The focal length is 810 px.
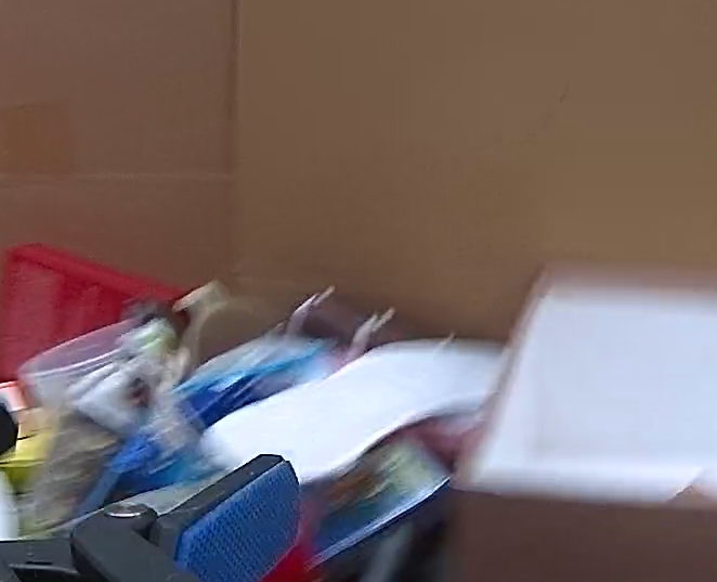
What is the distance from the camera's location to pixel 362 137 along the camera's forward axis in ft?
1.620

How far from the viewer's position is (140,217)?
1.826 feet

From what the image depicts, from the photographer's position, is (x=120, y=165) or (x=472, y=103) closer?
(x=472, y=103)

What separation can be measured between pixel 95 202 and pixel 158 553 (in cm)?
51.7

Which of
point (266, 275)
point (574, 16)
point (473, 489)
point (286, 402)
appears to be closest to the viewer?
point (473, 489)

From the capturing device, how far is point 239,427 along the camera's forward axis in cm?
34.0

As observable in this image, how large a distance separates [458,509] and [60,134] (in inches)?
17.70

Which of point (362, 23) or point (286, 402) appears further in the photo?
point (362, 23)

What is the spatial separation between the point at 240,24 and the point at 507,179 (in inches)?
7.89

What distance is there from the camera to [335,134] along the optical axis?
1.638 feet

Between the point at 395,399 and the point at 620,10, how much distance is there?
0.823 ft

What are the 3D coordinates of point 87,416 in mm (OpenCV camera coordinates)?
(-136, 61, 382)

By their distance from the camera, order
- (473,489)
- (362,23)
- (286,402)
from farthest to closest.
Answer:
(362,23) → (286,402) → (473,489)

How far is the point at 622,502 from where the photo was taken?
217mm

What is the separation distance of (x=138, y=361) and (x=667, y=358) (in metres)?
0.302

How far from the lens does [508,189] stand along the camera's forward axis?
1.549ft

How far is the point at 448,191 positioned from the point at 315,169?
3.43 inches

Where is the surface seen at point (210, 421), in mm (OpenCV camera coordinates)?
(-72, 61, 379)

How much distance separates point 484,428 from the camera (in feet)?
0.882

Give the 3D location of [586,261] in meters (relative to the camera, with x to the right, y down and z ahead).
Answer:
(0.135, -0.017, 0.467)

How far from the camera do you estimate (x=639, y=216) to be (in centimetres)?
45.1

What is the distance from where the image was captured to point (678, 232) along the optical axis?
1.462 feet
